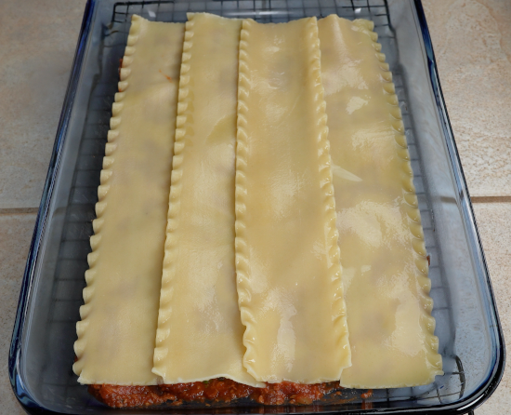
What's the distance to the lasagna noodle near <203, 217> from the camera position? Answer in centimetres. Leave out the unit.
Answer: 43.4
